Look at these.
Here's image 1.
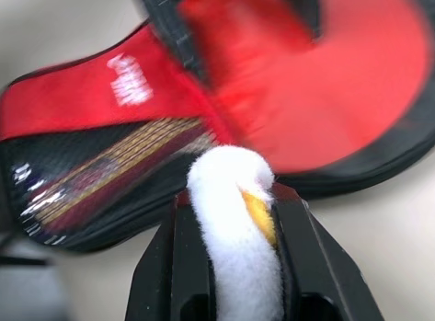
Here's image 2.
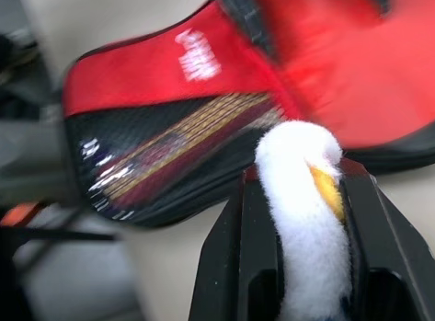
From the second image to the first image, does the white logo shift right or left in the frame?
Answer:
Left
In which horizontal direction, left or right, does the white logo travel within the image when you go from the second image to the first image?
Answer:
Left
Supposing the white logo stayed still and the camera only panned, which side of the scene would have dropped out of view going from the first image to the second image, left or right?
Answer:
Right
